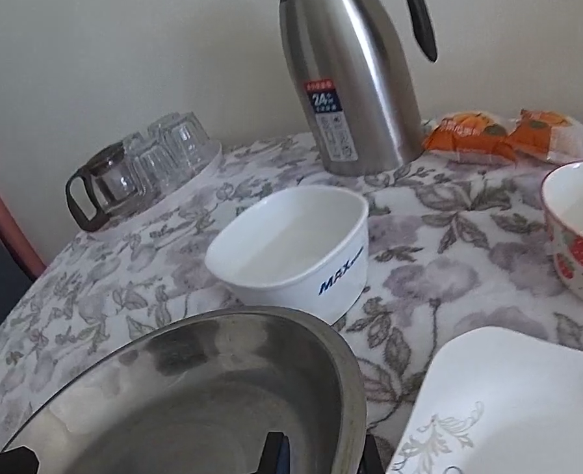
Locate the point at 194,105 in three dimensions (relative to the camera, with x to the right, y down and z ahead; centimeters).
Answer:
(-17.7, -25.0, 70.1)

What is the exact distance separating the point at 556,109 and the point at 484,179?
8.82 inches

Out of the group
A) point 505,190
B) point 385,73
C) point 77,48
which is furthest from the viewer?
point 77,48

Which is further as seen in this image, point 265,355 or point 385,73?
point 385,73

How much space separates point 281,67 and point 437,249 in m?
0.426

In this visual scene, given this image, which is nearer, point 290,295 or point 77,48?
point 290,295

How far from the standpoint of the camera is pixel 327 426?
0.133 meters

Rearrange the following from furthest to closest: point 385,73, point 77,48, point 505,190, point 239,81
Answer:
point 77,48
point 239,81
point 385,73
point 505,190

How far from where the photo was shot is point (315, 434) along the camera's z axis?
0.461 feet

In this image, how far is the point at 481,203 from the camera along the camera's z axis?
31.6 cm

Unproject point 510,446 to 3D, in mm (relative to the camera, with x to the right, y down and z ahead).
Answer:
(108, 96, 153)

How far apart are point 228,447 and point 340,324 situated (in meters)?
0.134

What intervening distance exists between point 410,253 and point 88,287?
0.401 metres

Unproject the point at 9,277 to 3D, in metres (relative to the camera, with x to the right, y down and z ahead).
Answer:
(-1.066, 0.079, 1.240)

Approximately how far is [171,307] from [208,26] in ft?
1.579

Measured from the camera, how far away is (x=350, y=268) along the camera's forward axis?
0.254 metres

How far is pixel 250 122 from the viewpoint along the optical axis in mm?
679

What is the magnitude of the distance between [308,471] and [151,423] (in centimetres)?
9.8

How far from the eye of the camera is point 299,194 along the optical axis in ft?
1.046

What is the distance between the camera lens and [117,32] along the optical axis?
0.652 meters

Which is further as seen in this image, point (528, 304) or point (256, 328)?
point (528, 304)

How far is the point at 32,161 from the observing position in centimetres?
102.0

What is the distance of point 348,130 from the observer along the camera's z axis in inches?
16.12
